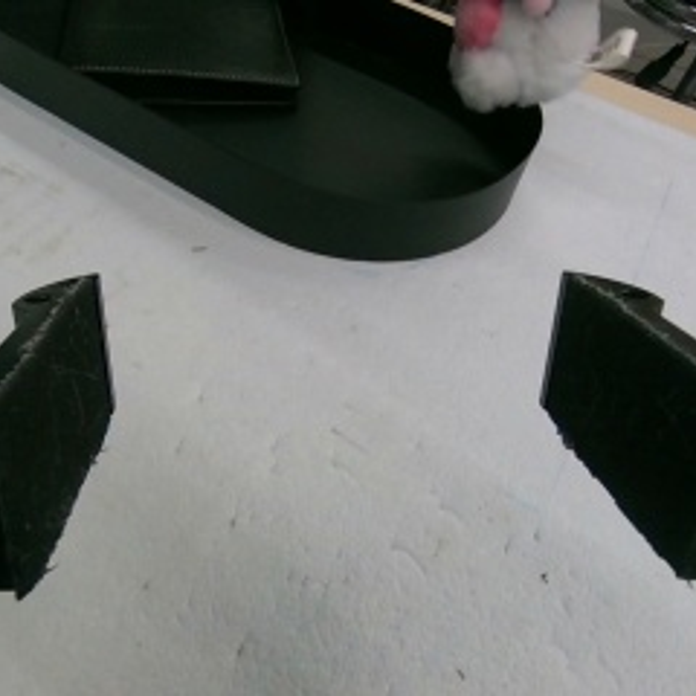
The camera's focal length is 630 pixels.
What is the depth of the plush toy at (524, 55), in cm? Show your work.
True size ≈ 5.4 cm
Endpoints: (450, 55), (590, 55)
Apparent size = 590 - 450 = 140 px
Distance = focal length · true size / apparent size = 630 · 5.4 / 140 = 24.3 cm
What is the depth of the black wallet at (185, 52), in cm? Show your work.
True size ≈ 11.0 cm
Endpoints: (59, 52), (291, 52)
Apparent size = 291 - 59 = 232 px
Distance = focal length · true size / apparent size = 630 · 11.0 / 232 = 29.9 cm
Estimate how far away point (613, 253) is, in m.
0.261
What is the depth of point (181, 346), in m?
0.211
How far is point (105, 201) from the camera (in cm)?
25.2
